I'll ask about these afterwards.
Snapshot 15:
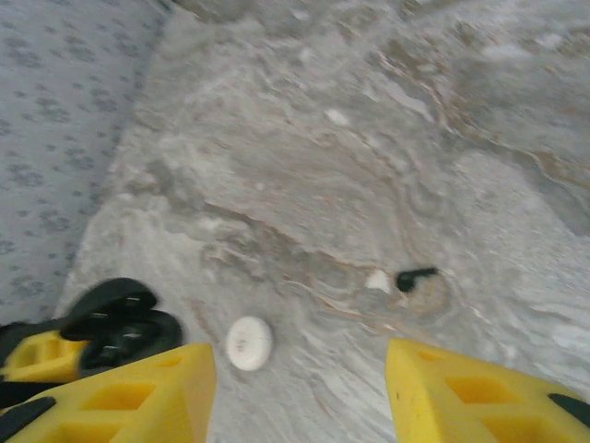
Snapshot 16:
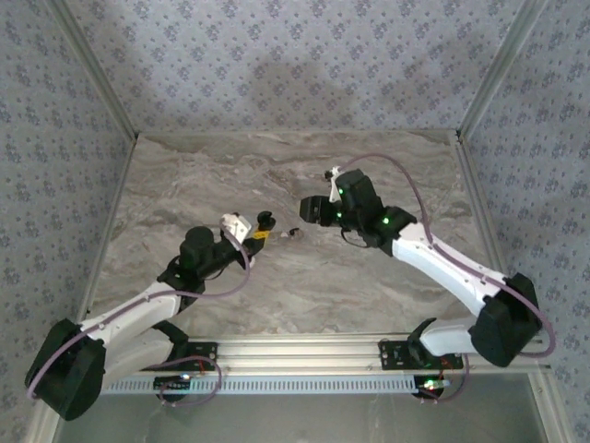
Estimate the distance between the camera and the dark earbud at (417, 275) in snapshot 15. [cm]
28
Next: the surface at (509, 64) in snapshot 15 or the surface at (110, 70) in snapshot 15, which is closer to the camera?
surface at (509, 64) in snapshot 15
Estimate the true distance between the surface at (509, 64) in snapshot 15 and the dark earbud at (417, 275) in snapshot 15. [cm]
19
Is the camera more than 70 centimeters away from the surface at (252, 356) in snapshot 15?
No
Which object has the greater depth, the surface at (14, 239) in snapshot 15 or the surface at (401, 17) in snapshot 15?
surface at (14, 239) in snapshot 15
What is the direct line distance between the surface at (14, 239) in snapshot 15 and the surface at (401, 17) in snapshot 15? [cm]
65
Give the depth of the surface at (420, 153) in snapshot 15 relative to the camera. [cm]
32
